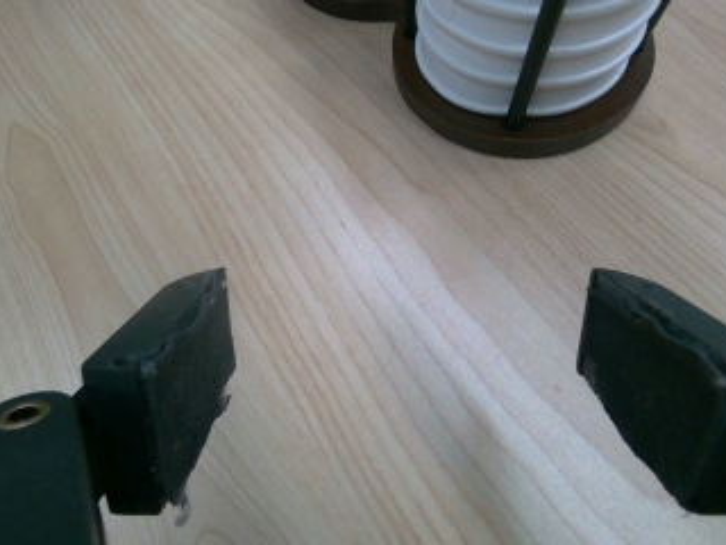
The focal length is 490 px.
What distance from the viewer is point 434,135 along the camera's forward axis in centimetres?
20.5

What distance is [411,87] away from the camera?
0.205 metres

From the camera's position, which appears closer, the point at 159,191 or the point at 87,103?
the point at 159,191

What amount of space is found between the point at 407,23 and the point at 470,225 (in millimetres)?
95

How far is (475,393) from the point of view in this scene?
16.0 cm

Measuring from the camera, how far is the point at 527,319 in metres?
0.169

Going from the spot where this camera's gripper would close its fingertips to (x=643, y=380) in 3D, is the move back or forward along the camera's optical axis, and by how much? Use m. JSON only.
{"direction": "back", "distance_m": 0.034}

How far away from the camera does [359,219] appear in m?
0.192

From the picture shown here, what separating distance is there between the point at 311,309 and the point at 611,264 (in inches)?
4.26

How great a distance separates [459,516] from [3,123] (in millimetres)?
258

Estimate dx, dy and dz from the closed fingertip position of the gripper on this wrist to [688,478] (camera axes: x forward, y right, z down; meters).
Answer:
(-0.043, 0.036, 0.023)

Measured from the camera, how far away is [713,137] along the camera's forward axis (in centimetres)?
19.2

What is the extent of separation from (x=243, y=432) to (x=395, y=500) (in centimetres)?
5.3

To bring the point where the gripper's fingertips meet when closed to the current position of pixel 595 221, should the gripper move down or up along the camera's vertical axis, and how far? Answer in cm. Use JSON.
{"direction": "up", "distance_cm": 2.5}

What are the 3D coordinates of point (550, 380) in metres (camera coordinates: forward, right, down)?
(0.160, 0.061, 0.035)

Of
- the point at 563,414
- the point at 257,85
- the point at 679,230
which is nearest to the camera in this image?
the point at 563,414

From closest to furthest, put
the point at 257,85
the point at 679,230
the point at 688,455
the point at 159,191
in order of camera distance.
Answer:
the point at 688,455 < the point at 679,230 < the point at 159,191 < the point at 257,85

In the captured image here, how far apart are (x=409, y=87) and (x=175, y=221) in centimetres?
11.1

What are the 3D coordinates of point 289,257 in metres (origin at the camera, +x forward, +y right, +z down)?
(0.188, -0.028, -0.006)

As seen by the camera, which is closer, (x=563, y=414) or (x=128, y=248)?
(x=563, y=414)

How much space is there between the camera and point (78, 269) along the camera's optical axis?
194 mm

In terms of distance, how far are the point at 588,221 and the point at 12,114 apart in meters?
0.261

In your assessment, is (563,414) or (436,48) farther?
(436,48)

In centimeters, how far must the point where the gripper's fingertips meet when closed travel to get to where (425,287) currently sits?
6.6

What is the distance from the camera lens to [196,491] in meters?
0.156

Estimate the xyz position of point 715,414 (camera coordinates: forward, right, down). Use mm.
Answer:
(64, 46, 19)

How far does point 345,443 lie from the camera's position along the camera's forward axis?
0.158 m
